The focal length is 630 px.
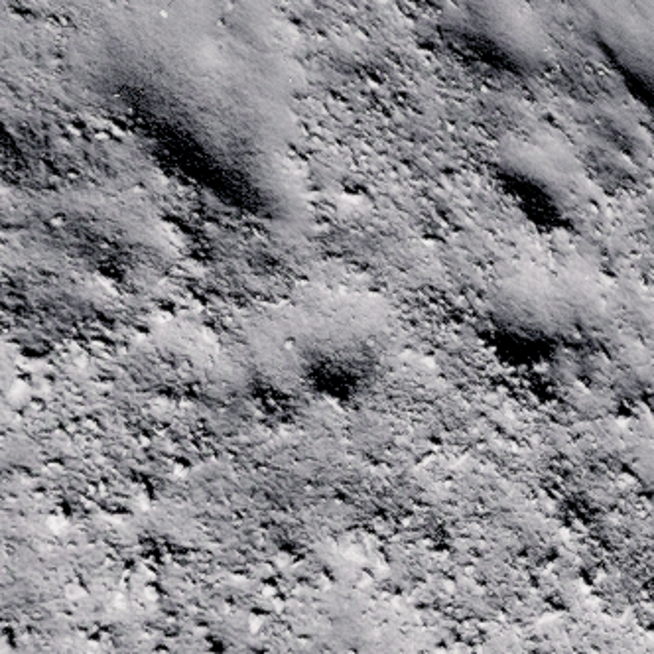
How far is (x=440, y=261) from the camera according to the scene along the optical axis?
12.9ft

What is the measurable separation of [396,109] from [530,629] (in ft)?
10.1

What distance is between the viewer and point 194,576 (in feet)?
9.85

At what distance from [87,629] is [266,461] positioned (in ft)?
3.29

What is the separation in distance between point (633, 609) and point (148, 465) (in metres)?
3.02

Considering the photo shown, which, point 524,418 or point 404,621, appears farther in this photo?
point 524,418

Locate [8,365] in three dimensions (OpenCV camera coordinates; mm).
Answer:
(-1390, 149, 2738)

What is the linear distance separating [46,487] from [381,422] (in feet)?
5.53

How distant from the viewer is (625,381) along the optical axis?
4.46 meters

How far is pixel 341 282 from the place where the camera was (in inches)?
141

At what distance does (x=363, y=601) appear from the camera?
11.0 ft

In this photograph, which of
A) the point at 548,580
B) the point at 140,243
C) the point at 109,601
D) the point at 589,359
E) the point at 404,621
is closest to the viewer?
the point at 109,601

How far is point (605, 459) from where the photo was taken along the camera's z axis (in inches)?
168

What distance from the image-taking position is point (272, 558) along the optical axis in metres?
3.18

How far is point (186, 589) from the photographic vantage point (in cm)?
298

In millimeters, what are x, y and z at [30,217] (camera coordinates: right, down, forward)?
(-1401, -525, 2852)

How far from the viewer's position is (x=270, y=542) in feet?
10.5

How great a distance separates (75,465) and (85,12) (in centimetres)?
230

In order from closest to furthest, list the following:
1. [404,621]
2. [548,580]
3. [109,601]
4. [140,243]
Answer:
[109,601], [140,243], [404,621], [548,580]

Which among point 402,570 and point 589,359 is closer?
point 402,570

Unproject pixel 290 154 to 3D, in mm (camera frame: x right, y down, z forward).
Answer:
(-217, -1020, 3552)

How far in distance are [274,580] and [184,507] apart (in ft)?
1.82

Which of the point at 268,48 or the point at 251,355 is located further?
the point at 268,48
